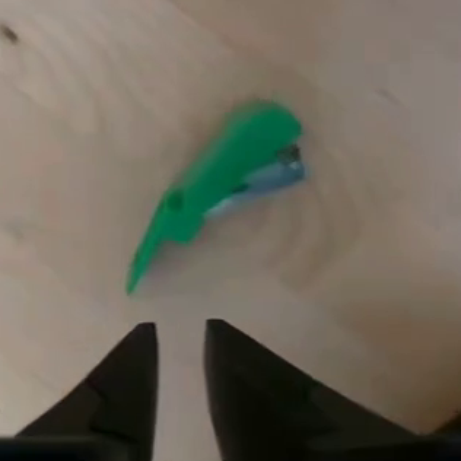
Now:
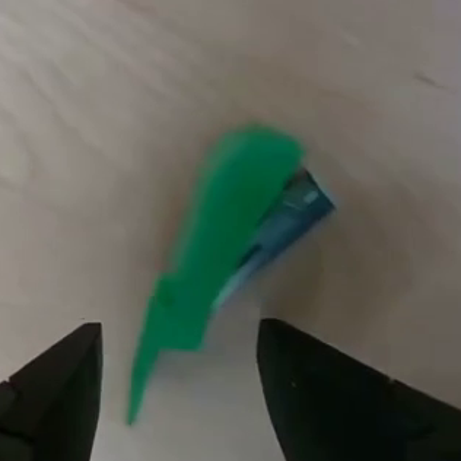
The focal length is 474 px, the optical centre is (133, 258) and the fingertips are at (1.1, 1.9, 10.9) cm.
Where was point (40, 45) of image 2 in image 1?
[120, 34]
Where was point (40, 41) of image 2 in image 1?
[120, 31]
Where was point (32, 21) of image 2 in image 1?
[118, 15]
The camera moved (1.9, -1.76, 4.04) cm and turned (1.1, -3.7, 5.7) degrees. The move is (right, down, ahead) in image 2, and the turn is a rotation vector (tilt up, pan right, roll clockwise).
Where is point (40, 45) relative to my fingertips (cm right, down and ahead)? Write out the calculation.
Same point in image 1: (120, 34)
Lens distortion: small
Corrected for the turn = (120, 34) rotated by (-1.1, 3.7, -5.7) degrees = (129, 46)
Shift in x = 129 - 40 = 89 px
Pixels from centre = 129 - 133 = -4 px
Depth = (focal length × move right - pixels from centre × move ahead) / shift = (474 × 1.9 - (-4) × 4.04) / 89 = (900.6 - (-16.16)) / 89 = 916.76 / 89 = 10.3 cm
Right of the camera = (x - centre x) × depth / focal length = (40 - 133) × 10.3 / 474 = -2.0 cm
Down from the camera = (y - centre y) × depth / focal length = (45 - 258) × 10.3 / 474 = -4.6 cm
Offset = (right, down, depth) - fingertips = (-2.0, -4.6, 10.3) - (1.1, 1.9, 10.9) = (-3.1, -6.5, -0.6) cm
If I closed now, would that point be between the fingertips? no
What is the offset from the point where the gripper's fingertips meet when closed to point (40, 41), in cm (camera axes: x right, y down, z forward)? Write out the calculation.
Same point in image 1: (120, 31)
Lens distortion: small
Corrected for the turn = (120, 31) rotated by (-1.1, 3.7, -5.7) degrees = (129, 43)
Shift in x = 129 - 40 = 89 px
Pixels from centre = 129 - 133 = -4 px
Depth = (focal length × move right - pixels from centre × move ahead) / shift = (474 × 1.9 - (-4) × 4.04) / 89 = (900.6 - (-16.16)) / 89 = 916.76 / 89 = 10.3 cm
Right of the camera = (x - centre x) × depth / focal length = (40 - 133) × 10.3 / 474 = -2.0 cm
Down from the camera = (y - centre y) × depth / focal length = (41 - 258) × 10.3 / 474 = -4.7 cm
Offset = (right, down, depth) - fingertips = (-2.0, -4.7, 10.3) - (1.1, 1.9, 10.9) = (-3.1, -6.6, -0.6) cm
If I closed now, would that point be between the fingertips? no
